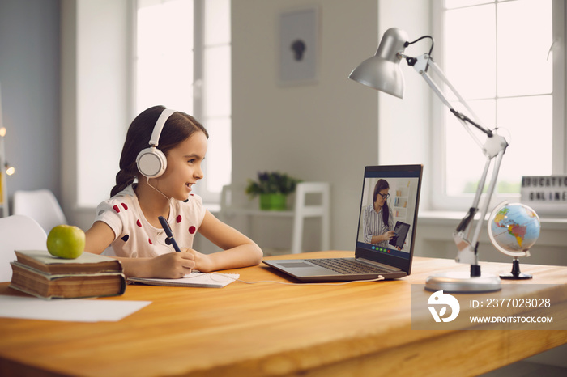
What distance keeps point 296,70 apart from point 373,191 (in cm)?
188

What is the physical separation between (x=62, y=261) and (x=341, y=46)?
228 cm

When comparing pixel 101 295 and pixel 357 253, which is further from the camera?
pixel 357 253

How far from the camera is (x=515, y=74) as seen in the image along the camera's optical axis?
279 cm

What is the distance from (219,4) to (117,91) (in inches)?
47.5

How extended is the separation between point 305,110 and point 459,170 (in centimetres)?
86

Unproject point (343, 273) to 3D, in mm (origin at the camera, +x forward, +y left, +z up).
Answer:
(1234, -128, -180)

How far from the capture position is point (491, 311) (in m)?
0.98

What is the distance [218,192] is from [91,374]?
11.2 ft

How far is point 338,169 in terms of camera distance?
3025 millimetres

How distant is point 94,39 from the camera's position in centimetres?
449

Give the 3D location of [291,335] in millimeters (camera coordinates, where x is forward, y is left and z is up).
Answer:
(742, -10, -187)

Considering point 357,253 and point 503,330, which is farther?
point 357,253

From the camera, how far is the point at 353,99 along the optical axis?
2.95 metres

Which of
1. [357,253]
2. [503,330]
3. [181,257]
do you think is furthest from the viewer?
[357,253]

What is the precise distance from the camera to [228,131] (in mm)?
3910

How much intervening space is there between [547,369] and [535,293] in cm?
135

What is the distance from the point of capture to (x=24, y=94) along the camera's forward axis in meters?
4.35

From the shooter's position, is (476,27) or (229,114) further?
(229,114)

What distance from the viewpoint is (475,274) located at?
42.8 inches

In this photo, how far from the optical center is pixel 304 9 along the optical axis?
10.2 ft

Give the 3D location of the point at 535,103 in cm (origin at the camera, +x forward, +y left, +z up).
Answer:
(272, -118, 40)

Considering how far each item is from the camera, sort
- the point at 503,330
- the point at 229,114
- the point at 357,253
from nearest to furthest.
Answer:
1. the point at 503,330
2. the point at 357,253
3. the point at 229,114
